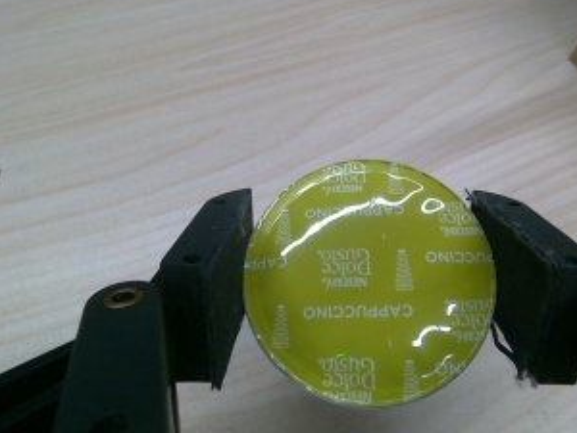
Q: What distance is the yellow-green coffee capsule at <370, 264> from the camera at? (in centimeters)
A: 7.8 cm
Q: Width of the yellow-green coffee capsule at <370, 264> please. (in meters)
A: 0.046 m
